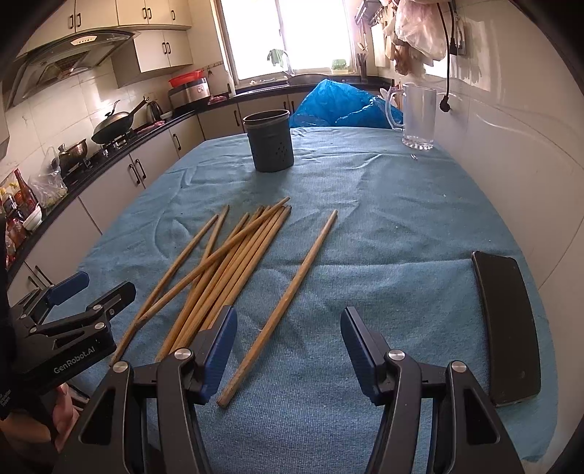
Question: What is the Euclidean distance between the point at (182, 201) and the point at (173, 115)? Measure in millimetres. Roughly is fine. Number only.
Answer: 1639

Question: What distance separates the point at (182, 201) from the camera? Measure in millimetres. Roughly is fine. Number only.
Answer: 356

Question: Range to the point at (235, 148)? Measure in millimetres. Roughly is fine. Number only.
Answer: 520

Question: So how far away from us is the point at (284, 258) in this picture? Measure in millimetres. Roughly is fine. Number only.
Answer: 230

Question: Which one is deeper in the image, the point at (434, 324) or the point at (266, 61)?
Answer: point at (266, 61)

